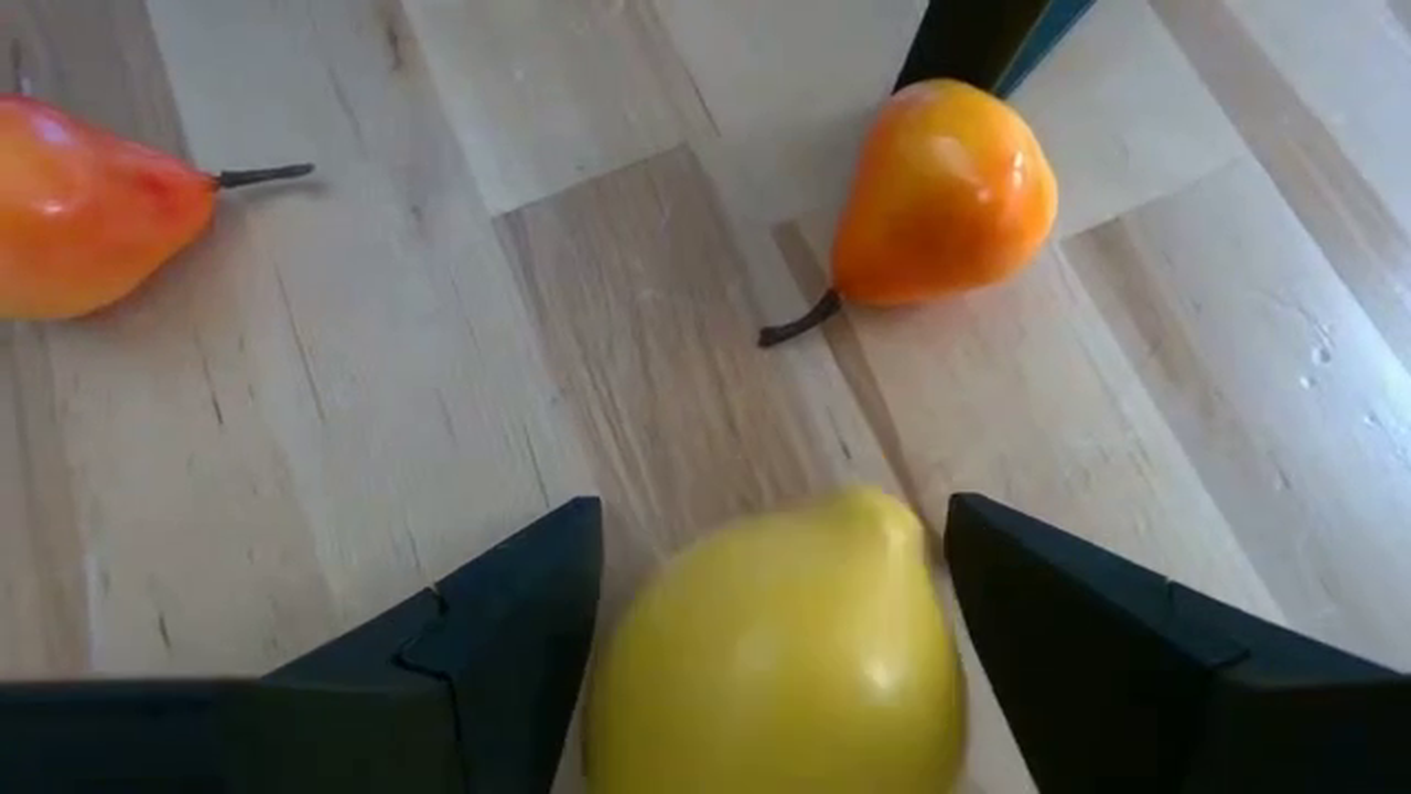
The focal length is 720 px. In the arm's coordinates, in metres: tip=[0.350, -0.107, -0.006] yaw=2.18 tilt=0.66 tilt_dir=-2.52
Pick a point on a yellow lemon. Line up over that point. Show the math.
Yellow lemon: pixel (777, 658)
Going straight down, the gripper lands at: (790, 520)
Error right in the image ≈ -0.005 m
Error up in the image ≈ -0.019 m
Image right, in the arm's axes = (cos(yaw), sin(yaw)) = (cos(2.18), sin(2.18)) = (-0.572, 0.820)
Image up, in the arm's axes = (-sin(yaw), cos(yaw)) = (-0.820, -0.572)
Move = error right × image right + error up × image up = -0.005 × (-0.572, 0.820) + (-0.019) × (-0.820, -0.572) = (0.018, 0.007) m
New position = tip + move = (0.350, -0.107) + (0.018, 0.007) = (0.368, -0.100) m
Distance to move = √(0.018² + 0.007²) = 0.019 m
Already lined up (within 0.02 m)? 0.019 < 0.02, so yes
